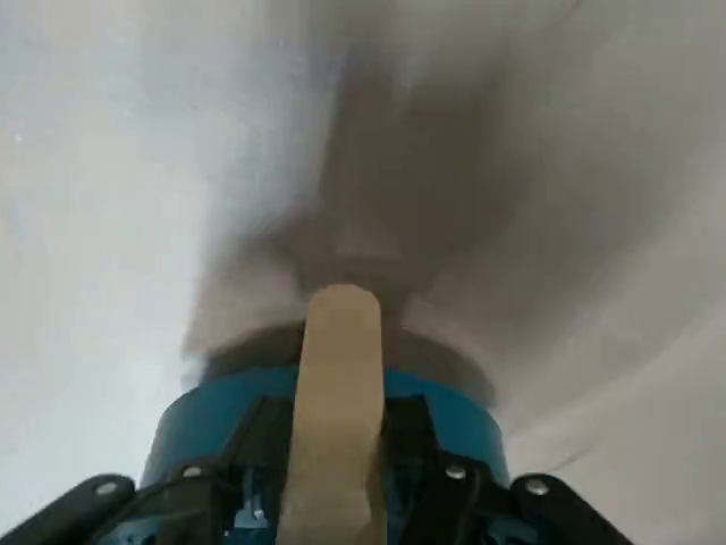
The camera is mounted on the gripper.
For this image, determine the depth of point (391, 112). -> Roughly 6.4 inches
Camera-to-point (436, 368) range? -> Roughly 10.9 inches
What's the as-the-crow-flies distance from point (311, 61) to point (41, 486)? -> Roughly 18.6 inches
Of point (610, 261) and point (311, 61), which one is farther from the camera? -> Point (610, 261)
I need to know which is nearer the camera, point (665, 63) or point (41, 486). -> Point (665, 63)
